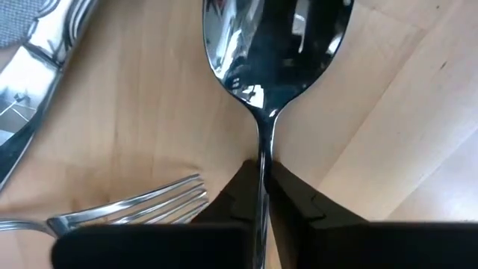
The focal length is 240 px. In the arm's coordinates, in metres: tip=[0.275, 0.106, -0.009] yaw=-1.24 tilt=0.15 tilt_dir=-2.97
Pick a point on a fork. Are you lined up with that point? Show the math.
Fork: pixel (122, 205)
Spot straight below the gripper: (262, 170)
Gap right in the image ≈ -0.066 m
Gap up in the image ≈ -0.016 m
Image right, in the arm's axes = (cos(yaw), sin(yaw)) = (cos(-1.24), sin(-1.24)) = (0.325, -0.946)
Image up, in the arm's axes = (-sin(yaw), cos(yaw)) = (0.946, 0.325)
Move = gap right × image right + gap up × image up = -0.066 × (0.325, -0.946) + (-0.016) × (0.946, 0.325) = (-0.037, 0.057) m
New position = tip + move = (0.275, 0.106) + (-0.037, 0.057) = (0.238, 0.163) m
Distance to move = √((-0.037)² + 0.057²) = 0.068 m
Lined up (within 0.02 m)? 0.068 ≥ 0.02, so no
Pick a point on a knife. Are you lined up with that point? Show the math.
Knife: pixel (45, 37)
Spot straight below the gripper: (262, 170)
Gap right in the image ≈ -0.072 m
Gap up in the image ≈ 0.059 m
Image right, in the arm's axes = (cos(yaw), sin(yaw)) = (cos(-1.24), sin(-1.24)) = (0.325, -0.946)
Image up, in the arm's axes = (-sin(yaw), cos(yaw)) = (0.946, 0.325)
Move = gap right × image right + gap up × image up = -0.072 × (0.325, -0.946) + 0.059 × (0.946, 0.325) = (0.032, 0.087) m
New position = tip + move = (0.275, 0.106) + (0.032, 0.087) = (0.307, 0.193) m
Distance to move = √(0.032² + 0.087²) = 0.093 m
Lined up (within 0.02 m)? 0.093 ≥ 0.02, so no
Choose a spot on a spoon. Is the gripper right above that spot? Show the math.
Spoon: pixel (273, 45)
Spot straight below the gripper: (262, 170)
Gap right in the image ≈ 0.000 m
Gap up in the image ≈ 0.057 m
Image right, in the arm's axes = (cos(yaw), sin(yaw)) = (cos(-1.24), sin(-1.24)) = (0.325, -0.946)
Image up, in the arm's axes = (-sin(yaw), cos(yaw)) = (0.946, 0.325)
Move = gap right × image right + gap up × image up = 0.000 × (0.325, -0.946) + 0.057 × (0.946, 0.325) = (0.054, 0.019) m
New position = tip + move = (0.275, 0.106) + (0.054, 0.019) = (0.329, 0.125) m
Distance to move = √(0.054² + 0.019²) = 0.057 m
Lined up (within 0.02 m)? 0.057 ≥ 0.02, so no
